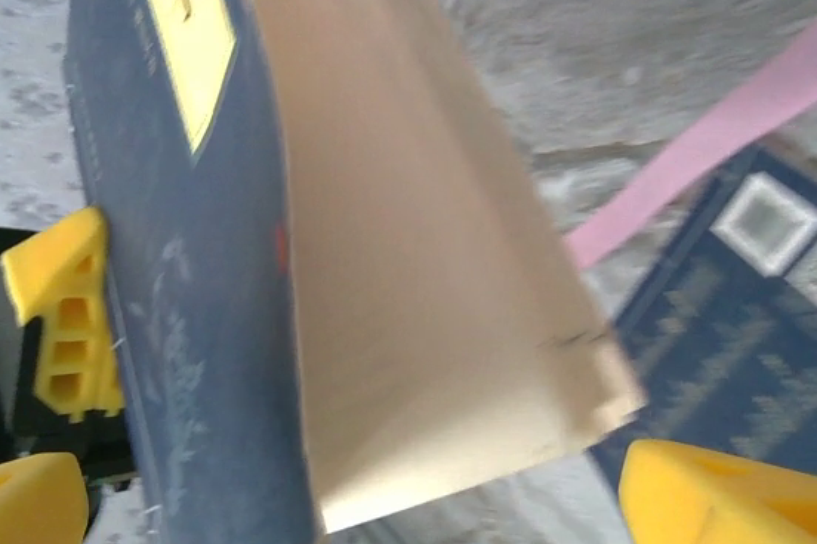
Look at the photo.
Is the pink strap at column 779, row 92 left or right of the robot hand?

Right.

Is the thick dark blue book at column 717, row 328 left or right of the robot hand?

Right.

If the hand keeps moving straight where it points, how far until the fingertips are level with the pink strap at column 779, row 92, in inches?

About 6.9 in.

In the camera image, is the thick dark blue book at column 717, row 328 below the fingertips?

No.

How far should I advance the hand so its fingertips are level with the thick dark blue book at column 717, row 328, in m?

About 0.146 m.

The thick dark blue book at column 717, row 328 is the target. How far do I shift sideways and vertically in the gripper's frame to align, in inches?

Right by 6.5 in and down by 2.6 in.

